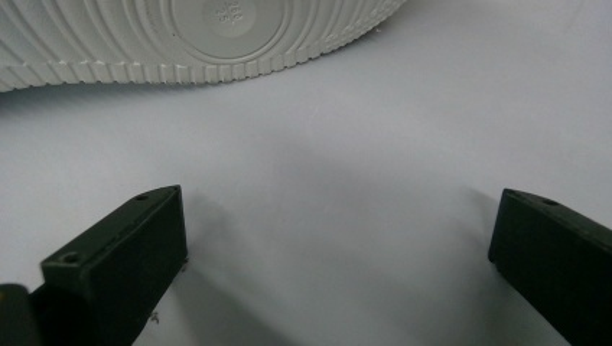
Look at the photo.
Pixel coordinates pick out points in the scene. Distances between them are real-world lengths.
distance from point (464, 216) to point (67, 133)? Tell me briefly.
About 14.4 centimetres.
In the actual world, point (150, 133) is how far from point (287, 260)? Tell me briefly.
6.9 centimetres
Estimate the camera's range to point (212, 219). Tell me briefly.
Depth: 10.1 centimetres.
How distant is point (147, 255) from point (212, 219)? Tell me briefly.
Best guess: 3.5 centimetres.
